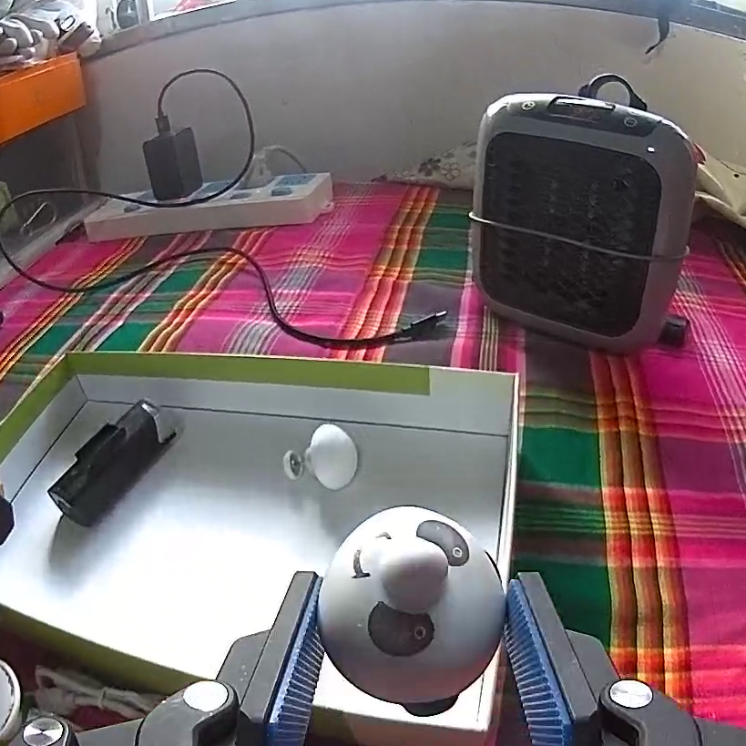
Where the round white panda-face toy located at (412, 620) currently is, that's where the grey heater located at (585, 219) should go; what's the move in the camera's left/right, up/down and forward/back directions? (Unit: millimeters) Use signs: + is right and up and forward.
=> [-86, -146, -148]
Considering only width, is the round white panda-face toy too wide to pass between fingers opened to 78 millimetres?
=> No
